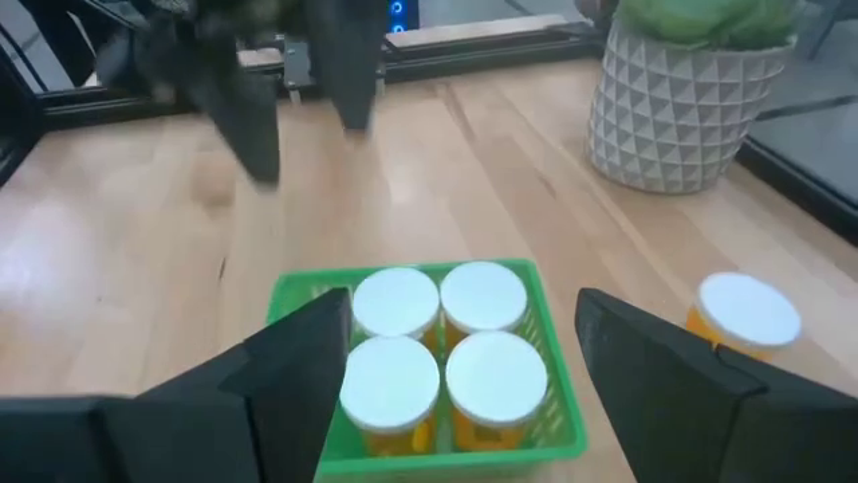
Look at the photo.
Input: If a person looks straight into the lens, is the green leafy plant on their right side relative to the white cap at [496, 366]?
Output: no
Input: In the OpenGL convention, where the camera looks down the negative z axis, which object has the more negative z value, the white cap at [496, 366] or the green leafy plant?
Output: the green leafy plant
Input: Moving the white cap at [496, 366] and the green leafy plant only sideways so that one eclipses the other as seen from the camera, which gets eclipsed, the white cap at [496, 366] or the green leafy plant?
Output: the green leafy plant
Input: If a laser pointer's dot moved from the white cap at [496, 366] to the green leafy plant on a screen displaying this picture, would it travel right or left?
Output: right
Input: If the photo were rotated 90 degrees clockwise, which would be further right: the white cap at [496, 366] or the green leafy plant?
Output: the green leafy plant
